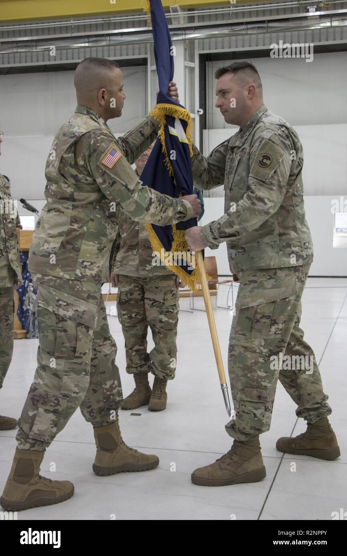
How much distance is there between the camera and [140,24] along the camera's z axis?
36.9 ft

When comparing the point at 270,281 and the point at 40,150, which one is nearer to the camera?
the point at 270,281

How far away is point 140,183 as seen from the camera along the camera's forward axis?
2201 mm

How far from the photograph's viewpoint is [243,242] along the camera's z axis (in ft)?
7.86

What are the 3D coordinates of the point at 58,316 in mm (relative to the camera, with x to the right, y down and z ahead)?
(-456, 153, 2141)

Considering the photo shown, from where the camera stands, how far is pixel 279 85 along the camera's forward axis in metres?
13.0

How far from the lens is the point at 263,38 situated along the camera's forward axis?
12.3m

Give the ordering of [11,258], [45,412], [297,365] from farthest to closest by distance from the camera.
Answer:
1. [11,258]
2. [297,365]
3. [45,412]

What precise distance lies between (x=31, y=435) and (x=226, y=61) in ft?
41.4

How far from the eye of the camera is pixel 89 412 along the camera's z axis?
241 cm

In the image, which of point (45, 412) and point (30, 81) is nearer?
point (45, 412)

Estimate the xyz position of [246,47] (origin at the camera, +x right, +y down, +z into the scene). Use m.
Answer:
(1.69, -5.34, 12.47)

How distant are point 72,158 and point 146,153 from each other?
4.99 ft

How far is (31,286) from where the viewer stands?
585 centimetres

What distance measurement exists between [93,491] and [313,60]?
12587mm

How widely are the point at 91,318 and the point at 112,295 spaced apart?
6.42 metres

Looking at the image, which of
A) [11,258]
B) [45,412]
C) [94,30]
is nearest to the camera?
[45,412]

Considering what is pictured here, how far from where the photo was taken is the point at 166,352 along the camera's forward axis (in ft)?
11.3

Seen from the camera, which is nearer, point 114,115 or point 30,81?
point 114,115

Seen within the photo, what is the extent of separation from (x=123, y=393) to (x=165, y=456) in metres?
1.22

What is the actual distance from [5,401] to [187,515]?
1996 mm

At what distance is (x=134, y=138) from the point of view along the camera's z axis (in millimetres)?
2678

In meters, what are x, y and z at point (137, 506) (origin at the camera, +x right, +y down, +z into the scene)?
(-0.14, 0.91, 2.14)
